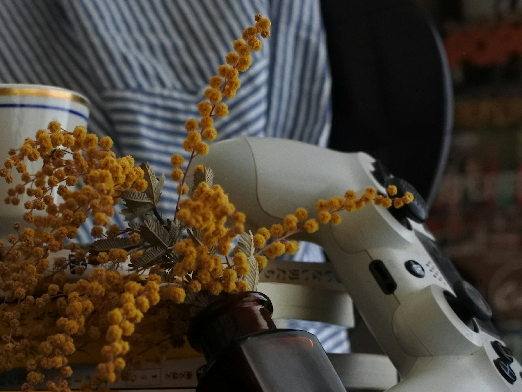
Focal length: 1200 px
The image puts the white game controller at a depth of 46 cm.
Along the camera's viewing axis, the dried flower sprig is 43 cm out.
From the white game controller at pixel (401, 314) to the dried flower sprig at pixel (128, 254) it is 11 cm.
